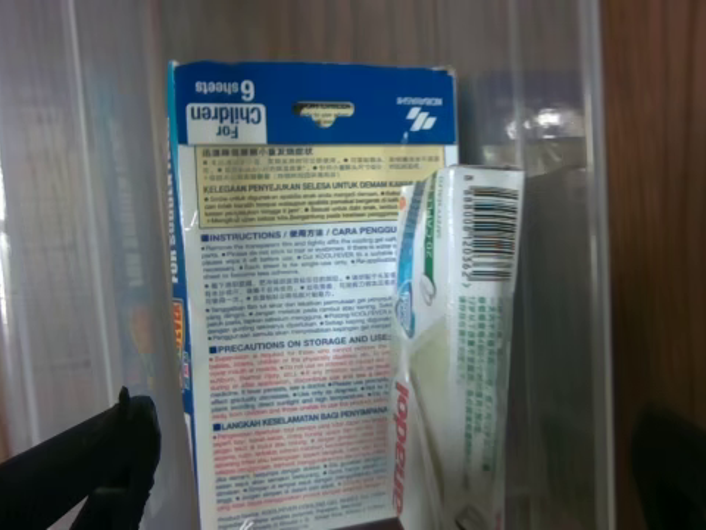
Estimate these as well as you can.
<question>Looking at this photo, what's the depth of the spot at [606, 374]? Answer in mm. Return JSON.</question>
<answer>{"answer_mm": 225}</answer>
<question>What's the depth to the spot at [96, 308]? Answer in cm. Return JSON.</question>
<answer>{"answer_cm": 19.4}</answer>
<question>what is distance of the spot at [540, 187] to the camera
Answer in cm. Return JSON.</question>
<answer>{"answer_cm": 21.5}</answer>
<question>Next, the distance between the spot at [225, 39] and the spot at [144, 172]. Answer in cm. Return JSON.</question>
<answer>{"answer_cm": 6.2}</answer>
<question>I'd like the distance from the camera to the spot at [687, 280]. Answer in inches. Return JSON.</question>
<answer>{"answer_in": 9.0}</answer>
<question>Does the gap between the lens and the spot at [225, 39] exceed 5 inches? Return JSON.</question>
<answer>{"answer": true}</answer>
